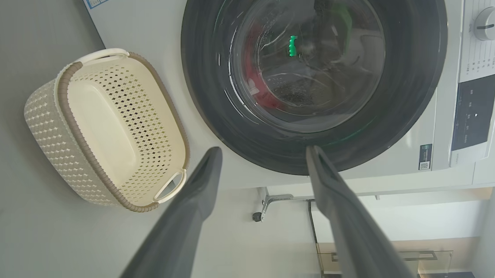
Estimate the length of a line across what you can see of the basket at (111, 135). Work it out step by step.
Physical span ≈ 24.7 cm
Endpoints: (56, 169), (170, 101)
Span in pixels = sqrt((170 - 56)^2 + (169 - 101)^2) = 133 px
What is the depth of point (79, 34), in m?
0.470
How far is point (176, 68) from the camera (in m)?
0.474
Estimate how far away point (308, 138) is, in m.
0.494
